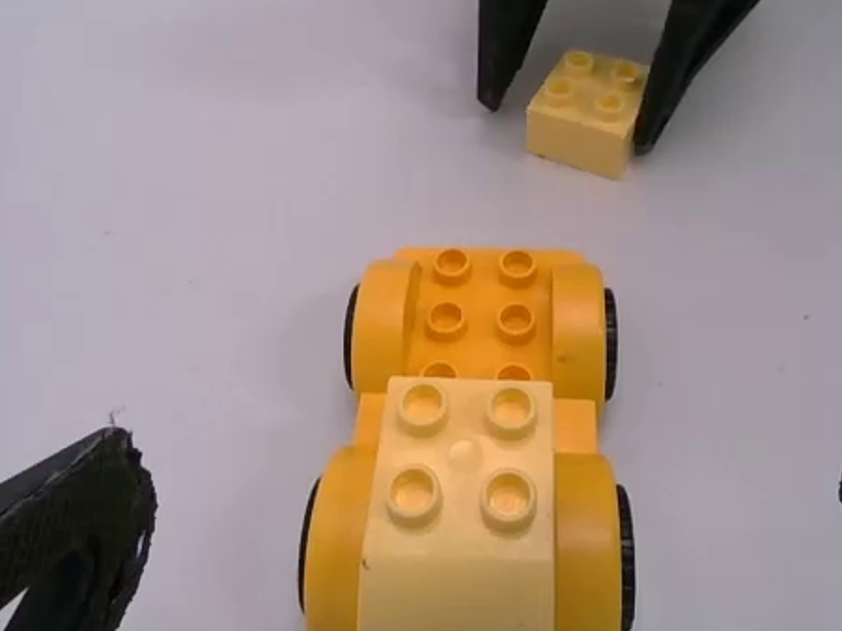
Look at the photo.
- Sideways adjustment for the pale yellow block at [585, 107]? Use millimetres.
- Maybe 30 millimetres to the right.
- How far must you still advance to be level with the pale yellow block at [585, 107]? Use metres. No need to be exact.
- 0.14 metres forward.
